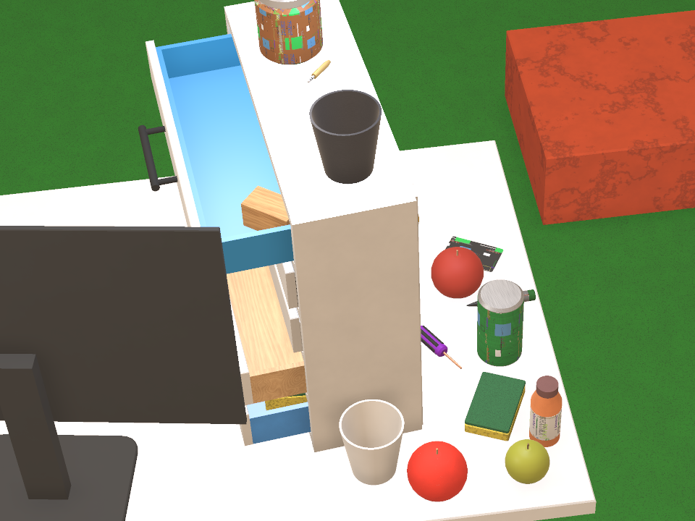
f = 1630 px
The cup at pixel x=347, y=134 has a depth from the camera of 1.95 m.
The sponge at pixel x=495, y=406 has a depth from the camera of 2.30 m.
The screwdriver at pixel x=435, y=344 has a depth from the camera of 2.39 m.
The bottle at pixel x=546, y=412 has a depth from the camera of 2.22 m.
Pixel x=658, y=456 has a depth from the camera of 3.26 m.
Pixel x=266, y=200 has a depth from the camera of 2.07 m.
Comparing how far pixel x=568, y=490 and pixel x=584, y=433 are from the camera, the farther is pixel x=584, y=433.
